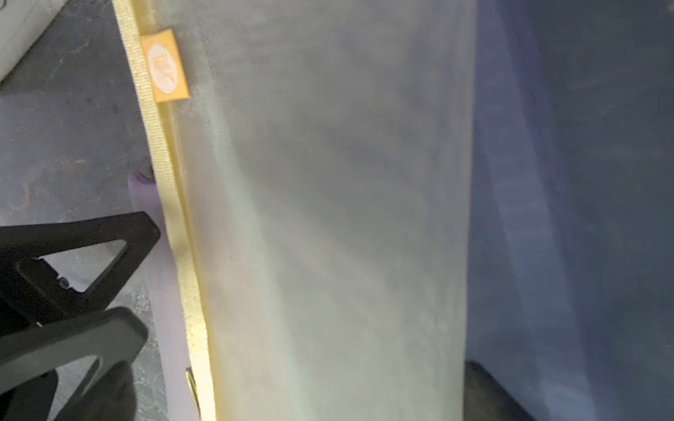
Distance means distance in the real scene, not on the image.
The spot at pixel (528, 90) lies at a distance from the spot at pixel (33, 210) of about 321 millimetres.
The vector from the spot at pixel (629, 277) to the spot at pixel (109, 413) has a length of 122 millimetres.
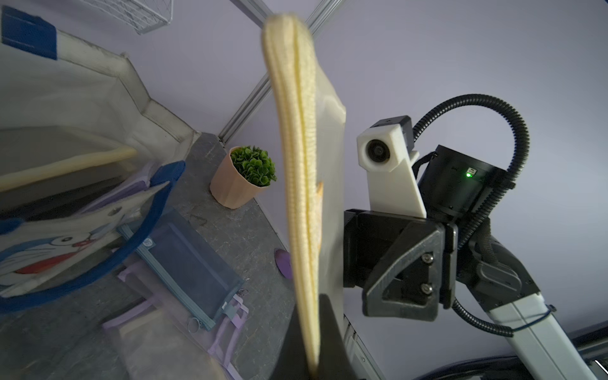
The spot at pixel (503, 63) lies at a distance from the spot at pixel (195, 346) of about 850 millimetres.
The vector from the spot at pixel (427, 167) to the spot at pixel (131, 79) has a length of 377 millimetres.
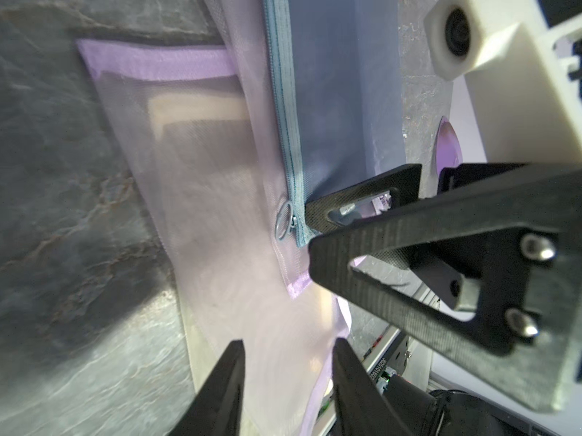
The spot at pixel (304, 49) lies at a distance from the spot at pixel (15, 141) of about 134 millimetres.
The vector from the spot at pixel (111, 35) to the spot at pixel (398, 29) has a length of 240 millimetres.
